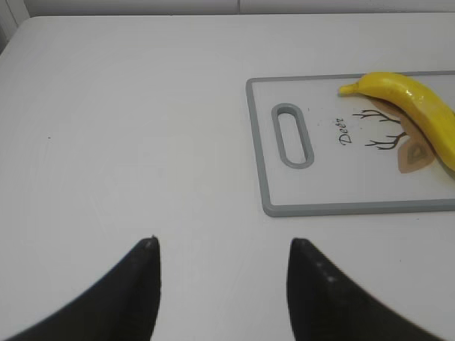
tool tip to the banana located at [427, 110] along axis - 13.4 inches
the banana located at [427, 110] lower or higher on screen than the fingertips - higher
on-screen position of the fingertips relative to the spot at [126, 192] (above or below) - below
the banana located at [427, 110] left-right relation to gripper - right
